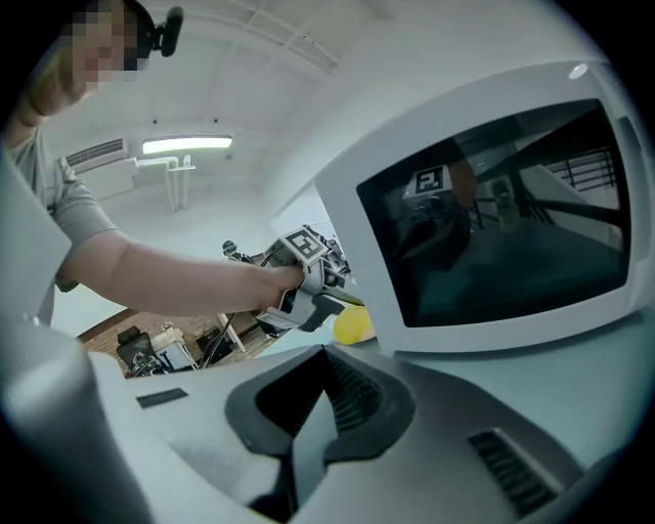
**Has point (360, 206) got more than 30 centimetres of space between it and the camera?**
No.

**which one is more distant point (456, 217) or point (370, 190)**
Point (370, 190).

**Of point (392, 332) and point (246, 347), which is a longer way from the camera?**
Point (246, 347).

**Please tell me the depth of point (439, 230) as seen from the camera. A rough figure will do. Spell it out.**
Eleven centimetres.

